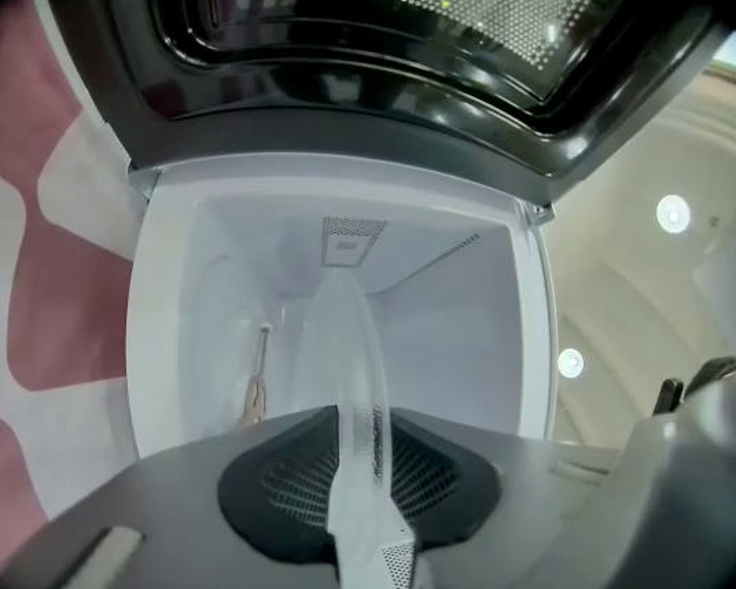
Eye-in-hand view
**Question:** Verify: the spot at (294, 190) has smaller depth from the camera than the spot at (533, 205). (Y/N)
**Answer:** Y.

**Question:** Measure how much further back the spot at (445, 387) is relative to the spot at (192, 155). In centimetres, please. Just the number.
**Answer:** 12.3

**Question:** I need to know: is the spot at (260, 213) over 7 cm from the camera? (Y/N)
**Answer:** Y.

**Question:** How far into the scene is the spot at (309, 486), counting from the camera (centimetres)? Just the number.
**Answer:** 7.1

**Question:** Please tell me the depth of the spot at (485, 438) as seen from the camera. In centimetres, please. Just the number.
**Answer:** 6.3

